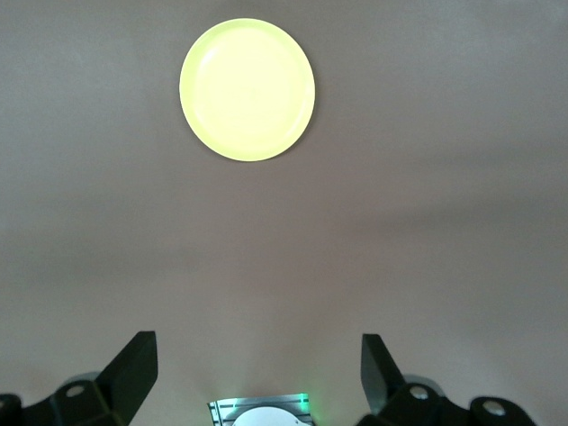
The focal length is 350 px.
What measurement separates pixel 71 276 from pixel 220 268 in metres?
0.25

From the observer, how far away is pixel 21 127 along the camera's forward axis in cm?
50.8

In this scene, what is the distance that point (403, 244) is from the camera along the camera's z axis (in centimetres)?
55.6

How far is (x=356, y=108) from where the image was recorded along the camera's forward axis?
1.620 ft

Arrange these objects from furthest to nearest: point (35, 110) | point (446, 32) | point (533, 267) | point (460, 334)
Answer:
point (460, 334), point (533, 267), point (35, 110), point (446, 32)

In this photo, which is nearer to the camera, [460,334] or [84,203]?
[84,203]

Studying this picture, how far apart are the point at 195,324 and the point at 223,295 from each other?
0.256ft

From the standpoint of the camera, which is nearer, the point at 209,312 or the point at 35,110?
the point at 35,110

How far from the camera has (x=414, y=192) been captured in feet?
1.74

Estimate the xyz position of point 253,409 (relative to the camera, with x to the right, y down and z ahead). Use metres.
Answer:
(-0.059, 0.380, 0.667)

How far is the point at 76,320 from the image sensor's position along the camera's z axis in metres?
0.61

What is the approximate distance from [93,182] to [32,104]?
13.3cm

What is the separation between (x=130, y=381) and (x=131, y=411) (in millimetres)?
12

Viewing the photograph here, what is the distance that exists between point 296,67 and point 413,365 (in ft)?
1.78

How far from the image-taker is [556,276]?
568 mm

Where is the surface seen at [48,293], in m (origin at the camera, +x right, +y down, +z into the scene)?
(-0.403, 0.137, 0.590)

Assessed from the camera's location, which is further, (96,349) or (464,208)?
(96,349)

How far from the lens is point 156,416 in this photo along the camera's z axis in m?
0.67

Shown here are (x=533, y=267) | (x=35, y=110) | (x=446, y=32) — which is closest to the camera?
(x=446, y=32)

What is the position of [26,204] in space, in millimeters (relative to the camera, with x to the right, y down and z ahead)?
(-404, -13, 543)

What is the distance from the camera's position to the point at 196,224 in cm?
55.0

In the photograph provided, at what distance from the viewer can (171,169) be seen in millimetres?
524

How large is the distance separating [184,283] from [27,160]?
300 mm
